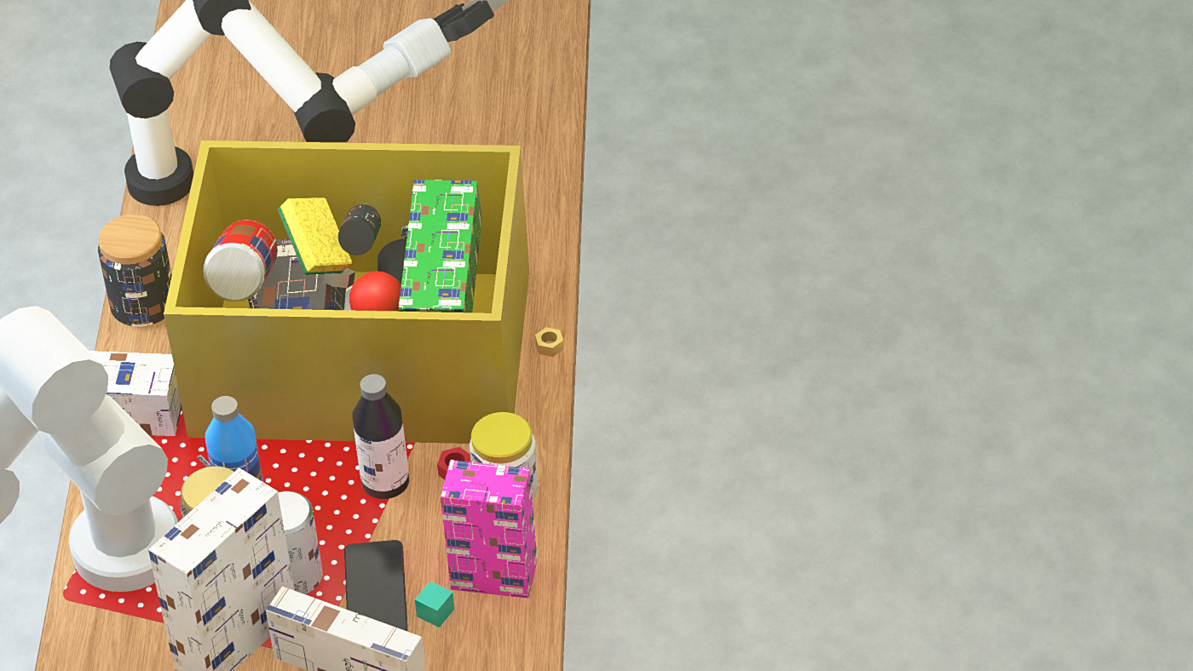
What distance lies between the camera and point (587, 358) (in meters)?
4.762

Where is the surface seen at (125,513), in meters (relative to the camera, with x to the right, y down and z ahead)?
(-0.546, 0.207, 3.607)

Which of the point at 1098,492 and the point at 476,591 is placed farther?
the point at 1098,492

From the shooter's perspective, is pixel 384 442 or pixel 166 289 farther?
pixel 166 289

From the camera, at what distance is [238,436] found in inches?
143.67

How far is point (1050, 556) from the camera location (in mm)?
4463

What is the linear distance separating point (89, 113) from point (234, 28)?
51.48 inches

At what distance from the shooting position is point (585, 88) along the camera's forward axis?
4.251 metres

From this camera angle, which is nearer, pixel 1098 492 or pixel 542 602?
pixel 542 602

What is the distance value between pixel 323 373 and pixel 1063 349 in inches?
57.05

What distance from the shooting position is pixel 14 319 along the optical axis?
11.218 ft

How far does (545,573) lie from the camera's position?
3.665 m

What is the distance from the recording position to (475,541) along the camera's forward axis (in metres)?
3.578

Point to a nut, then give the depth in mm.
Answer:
(340, 278), 3800 mm

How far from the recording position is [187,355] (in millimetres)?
3723

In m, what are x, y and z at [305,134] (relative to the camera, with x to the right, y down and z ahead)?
(-0.368, -0.255, 3.936)

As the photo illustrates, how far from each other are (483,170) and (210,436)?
1.636ft

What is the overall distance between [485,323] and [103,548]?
1.712 ft

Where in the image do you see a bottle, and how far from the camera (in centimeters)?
(380, 440), 367.5 centimeters
